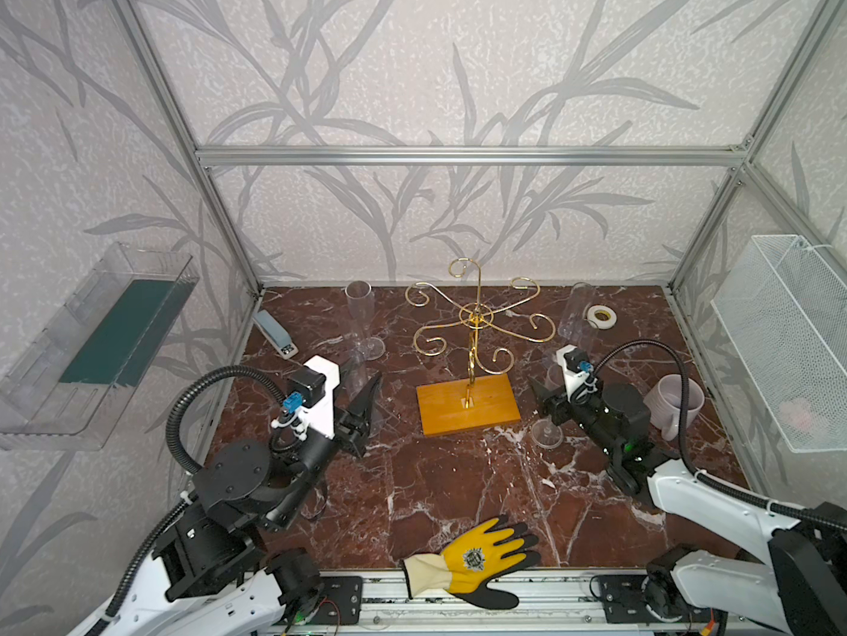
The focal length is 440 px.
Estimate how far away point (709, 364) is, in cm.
113.1
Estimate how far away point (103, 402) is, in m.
0.574
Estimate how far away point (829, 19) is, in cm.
76.0
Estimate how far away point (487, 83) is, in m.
0.877
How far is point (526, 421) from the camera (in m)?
0.970
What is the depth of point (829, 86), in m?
0.788
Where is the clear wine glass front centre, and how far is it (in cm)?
(572, 328), 100.1 cm
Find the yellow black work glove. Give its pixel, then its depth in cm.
(467, 570), 75.6 cm
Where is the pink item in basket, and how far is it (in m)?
(794, 414), 0.753 m
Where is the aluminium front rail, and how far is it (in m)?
(392, 601), 0.766 m
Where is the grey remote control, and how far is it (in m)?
(280, 341), 1.060 m
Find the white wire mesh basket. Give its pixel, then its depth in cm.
(831, 373), 63.7 cm
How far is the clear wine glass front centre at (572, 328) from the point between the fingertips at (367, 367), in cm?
57.6
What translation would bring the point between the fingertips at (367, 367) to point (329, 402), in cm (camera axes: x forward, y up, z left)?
-10.6, -2.7, 2.1
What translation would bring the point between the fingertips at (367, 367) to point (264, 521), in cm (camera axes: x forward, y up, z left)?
-10.4, -15.6, 9.1
